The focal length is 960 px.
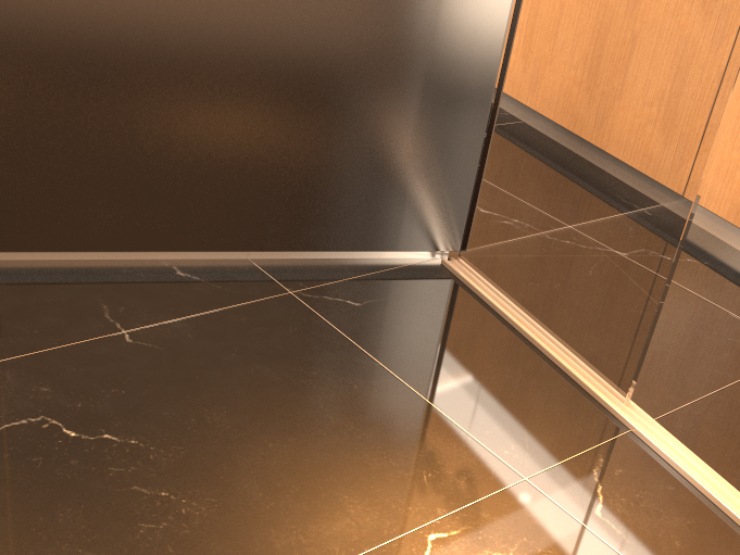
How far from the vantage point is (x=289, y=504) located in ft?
6.87

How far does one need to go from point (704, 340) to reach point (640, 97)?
3.19ft

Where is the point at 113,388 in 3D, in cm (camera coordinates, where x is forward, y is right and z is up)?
(238, -64, -27)

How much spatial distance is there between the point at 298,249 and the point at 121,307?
2.04 ft

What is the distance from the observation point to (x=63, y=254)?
292 centimetres

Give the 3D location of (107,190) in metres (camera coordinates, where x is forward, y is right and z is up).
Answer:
(2.80, -0.76, 0.25)

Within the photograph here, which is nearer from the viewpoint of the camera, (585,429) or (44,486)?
(44,486)

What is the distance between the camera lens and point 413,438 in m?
2.38

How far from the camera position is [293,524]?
6.70 ft

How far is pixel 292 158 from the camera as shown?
293cm

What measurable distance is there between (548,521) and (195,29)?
62.6 inches

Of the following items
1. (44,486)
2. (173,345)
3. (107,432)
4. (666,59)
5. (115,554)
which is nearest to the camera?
(115,554)

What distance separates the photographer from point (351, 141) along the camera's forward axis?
296 cm

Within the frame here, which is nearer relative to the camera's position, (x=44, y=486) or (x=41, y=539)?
(x=41, y=539)

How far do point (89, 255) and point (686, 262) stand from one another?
215 centimetres

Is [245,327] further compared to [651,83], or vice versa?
[245,327]

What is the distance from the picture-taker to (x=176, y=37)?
266 centimetres

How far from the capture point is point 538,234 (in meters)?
2.89

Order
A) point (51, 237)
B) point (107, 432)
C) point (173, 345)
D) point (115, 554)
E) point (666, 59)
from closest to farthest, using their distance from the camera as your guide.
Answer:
point (115, 554) < point (107, 432) < point (666, 59) < point (173, 345) < point (51, 237)

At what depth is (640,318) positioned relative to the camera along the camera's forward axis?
8.36 ft

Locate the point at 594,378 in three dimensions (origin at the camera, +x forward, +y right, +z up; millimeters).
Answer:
(2725, 640, -288)

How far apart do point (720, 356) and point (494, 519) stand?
122 cm

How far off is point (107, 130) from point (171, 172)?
216 millimetres
